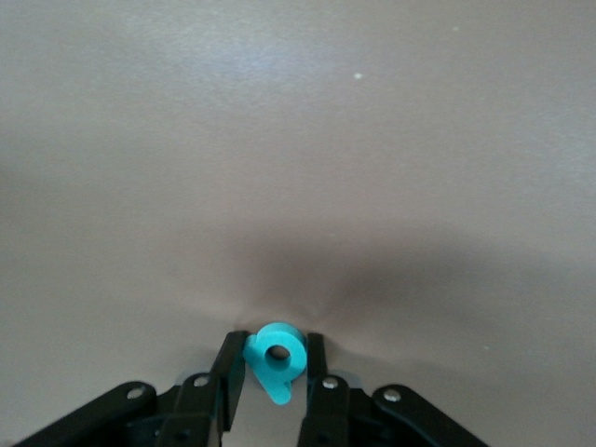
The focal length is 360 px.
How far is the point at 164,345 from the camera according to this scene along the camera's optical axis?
16.4 centimetres

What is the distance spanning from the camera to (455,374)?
15.7cm

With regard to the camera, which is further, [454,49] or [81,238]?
[81,238]

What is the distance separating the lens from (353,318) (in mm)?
156

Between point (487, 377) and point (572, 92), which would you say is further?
point (487, 377)

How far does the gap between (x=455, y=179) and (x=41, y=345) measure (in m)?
0.200

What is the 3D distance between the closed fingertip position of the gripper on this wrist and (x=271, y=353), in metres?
0.010

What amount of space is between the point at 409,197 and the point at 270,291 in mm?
70

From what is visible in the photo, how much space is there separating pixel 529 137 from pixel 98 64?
0.572ft

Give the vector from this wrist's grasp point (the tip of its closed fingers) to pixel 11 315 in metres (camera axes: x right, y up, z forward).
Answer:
(-0.124, 0.018, 0.003)

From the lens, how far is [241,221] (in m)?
0.152

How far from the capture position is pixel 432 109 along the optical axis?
0.459 ft

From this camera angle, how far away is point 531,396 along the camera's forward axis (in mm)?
156

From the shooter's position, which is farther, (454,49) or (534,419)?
(534,419)

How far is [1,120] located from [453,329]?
0.212 meters

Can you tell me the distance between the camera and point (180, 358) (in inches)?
6.47

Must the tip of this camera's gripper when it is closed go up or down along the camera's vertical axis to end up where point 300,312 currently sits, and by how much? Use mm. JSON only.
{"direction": "up", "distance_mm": 22}

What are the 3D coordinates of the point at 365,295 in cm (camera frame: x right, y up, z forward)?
(2.8, -3.0, 15.4)

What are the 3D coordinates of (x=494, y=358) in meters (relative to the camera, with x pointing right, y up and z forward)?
(0.084, -0.058, 0.155)

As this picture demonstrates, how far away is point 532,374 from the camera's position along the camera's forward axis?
0.508ft

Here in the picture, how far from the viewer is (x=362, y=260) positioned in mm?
151

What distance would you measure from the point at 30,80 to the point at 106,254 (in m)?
0.078

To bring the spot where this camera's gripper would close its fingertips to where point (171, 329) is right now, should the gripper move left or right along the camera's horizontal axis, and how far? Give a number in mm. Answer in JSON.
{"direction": "left", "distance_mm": 47}

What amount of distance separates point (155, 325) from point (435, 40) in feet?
0.547

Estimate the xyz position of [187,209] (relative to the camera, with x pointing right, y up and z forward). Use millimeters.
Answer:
(-48, 7, 153)
